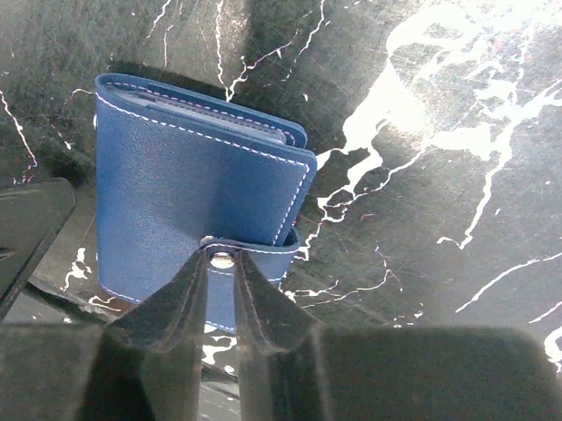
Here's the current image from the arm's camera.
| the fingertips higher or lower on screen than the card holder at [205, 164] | Lower. |
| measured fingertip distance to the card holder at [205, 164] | 4 cm. |
